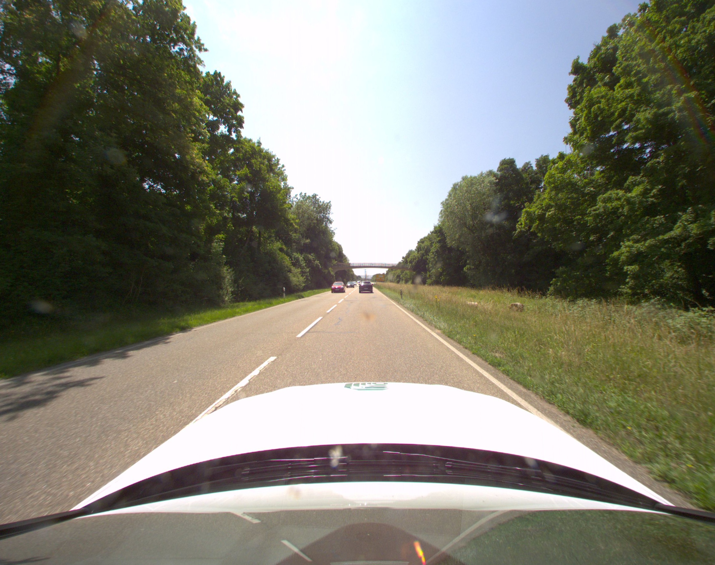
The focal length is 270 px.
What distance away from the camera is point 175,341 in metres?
6.77

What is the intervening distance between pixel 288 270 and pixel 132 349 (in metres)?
27.3

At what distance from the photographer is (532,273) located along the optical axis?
29279 mm

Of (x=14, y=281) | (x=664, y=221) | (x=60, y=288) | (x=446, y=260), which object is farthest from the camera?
(x=446, y=260)

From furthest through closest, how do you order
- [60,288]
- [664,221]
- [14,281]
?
[664,221], [60,288], [14,281]

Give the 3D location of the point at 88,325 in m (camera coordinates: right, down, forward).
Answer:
(-9.72, 1.57, 9.49)

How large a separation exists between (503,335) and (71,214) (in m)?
15.5

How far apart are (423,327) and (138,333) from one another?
26.7 ft

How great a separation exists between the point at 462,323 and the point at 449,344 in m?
3.36

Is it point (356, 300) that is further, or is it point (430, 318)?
point (356, 300)

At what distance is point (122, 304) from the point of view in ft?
39.7

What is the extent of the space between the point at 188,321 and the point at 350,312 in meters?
6.54

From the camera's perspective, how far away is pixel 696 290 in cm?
1601

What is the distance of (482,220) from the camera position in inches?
1265

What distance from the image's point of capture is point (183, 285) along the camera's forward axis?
52.0 feet

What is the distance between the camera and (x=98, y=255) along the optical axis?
10.7 meters

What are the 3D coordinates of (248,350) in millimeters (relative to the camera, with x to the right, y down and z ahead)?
(-2505, 1518, 5908)

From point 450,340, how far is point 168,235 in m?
13.5

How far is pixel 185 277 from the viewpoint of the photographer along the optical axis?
51.4 feet

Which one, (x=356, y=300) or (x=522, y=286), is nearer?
(x=356, y=300)

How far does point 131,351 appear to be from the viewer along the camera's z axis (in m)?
5.95

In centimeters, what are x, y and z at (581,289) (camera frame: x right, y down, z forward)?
(1342, 51, 1642)

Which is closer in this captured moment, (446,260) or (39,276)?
(39,276)
